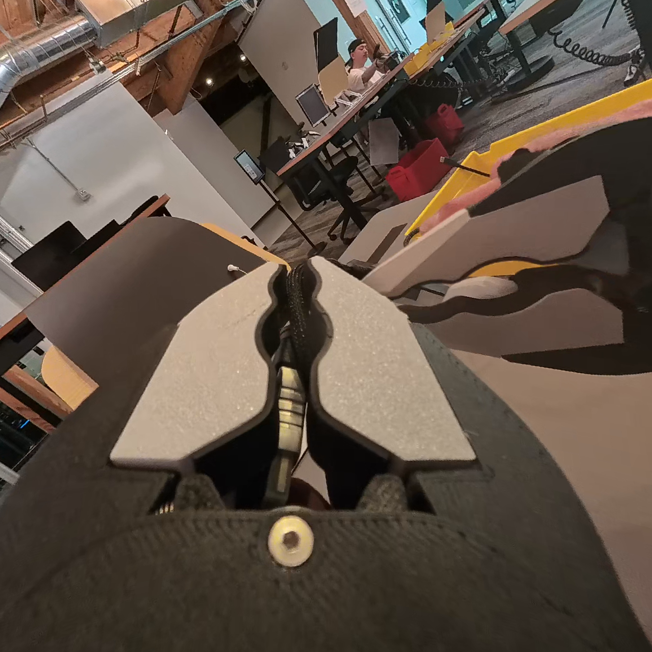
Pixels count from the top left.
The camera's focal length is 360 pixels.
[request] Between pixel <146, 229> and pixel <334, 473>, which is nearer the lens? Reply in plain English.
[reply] Pixel <334, 473> is nearer.
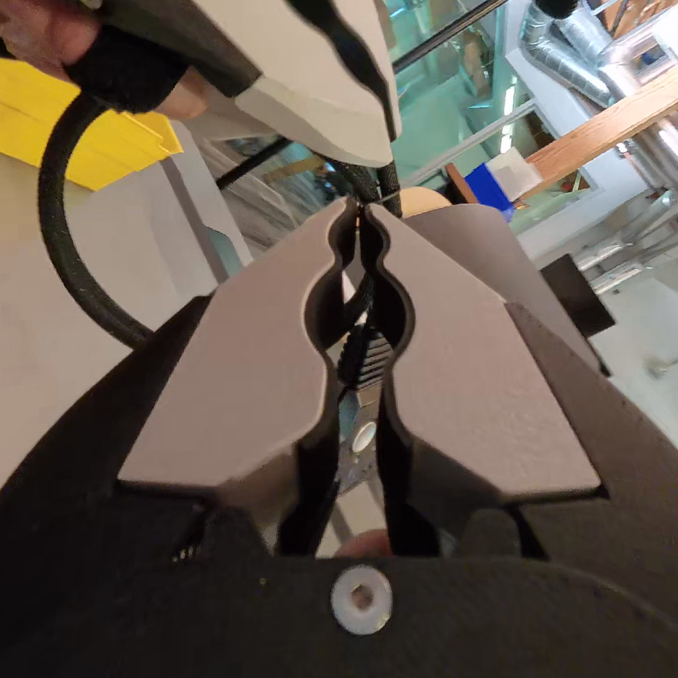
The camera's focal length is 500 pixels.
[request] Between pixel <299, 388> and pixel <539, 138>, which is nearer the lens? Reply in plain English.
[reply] Pixel <299, 388> is nearer.
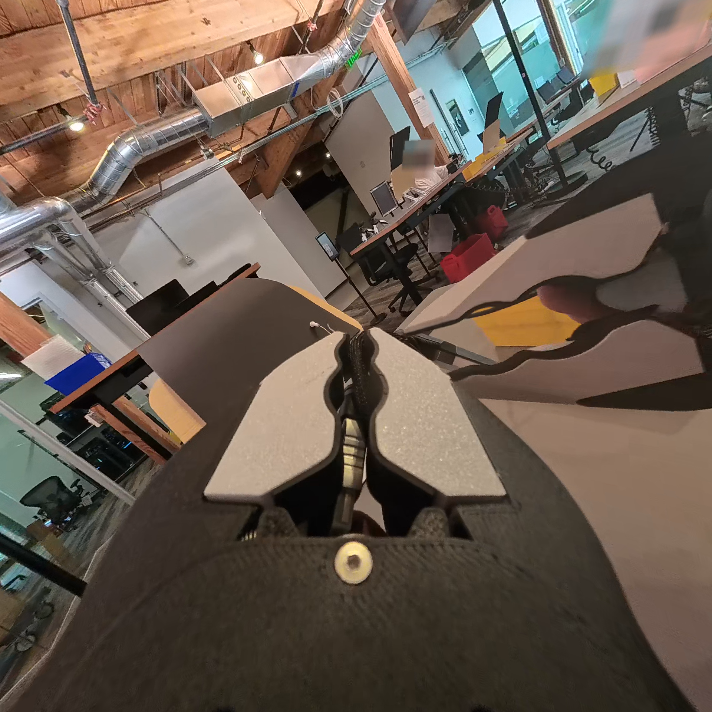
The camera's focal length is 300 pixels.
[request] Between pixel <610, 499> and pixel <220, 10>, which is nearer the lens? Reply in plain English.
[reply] Pixel <610, 499> is nearer.
